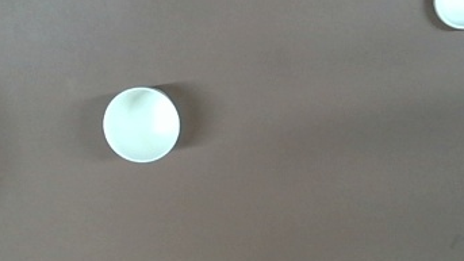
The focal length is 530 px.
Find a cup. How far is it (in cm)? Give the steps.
Position in the image: (142, 119)
Endpoints: (103, 125), (179, 125)
Span in pixels = 179 - 103 = 76 px
True span: about 8.1 cm
Depth = focal length * true span / span in pixels = 530 * 8.1 / 76 = 56.5 cm
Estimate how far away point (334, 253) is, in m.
0.638
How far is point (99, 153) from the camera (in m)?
0.620
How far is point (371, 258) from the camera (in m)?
0.639
